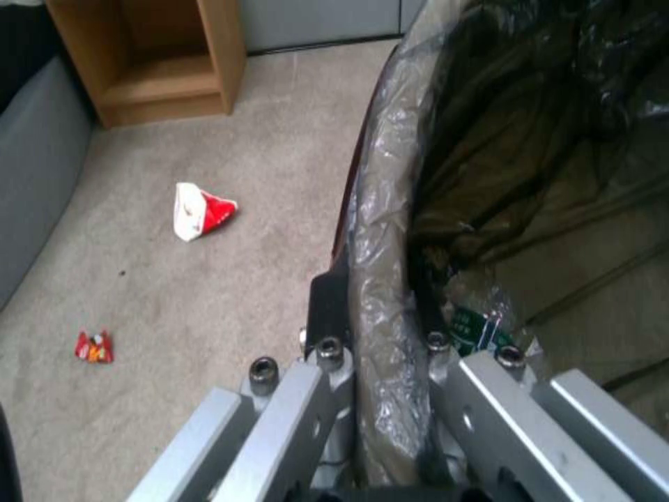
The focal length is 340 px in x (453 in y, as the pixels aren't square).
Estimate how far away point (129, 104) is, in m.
1.075
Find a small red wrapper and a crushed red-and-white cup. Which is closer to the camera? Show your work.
Small red wrapper: at (94, 346), depth ≈ 65.7 cm
Crushed red-and-white cup: at (202, 210), depth ≈ 80.1 cm
Comparison: 65.7 < 80.1
Closer to the camera: small red wrapper
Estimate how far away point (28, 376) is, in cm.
63.5
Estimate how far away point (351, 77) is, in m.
1.165
